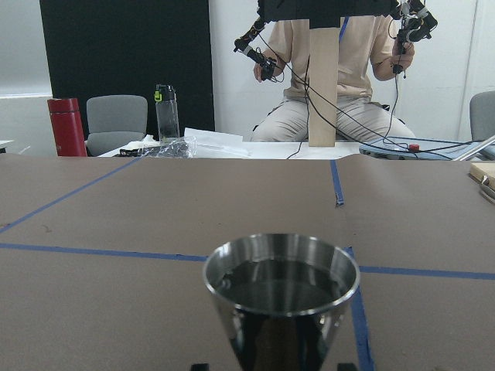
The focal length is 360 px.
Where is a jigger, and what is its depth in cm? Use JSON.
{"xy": [282, 289], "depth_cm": 13.2}
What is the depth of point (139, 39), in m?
2.44
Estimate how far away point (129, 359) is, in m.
0.23
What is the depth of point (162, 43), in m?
2.42
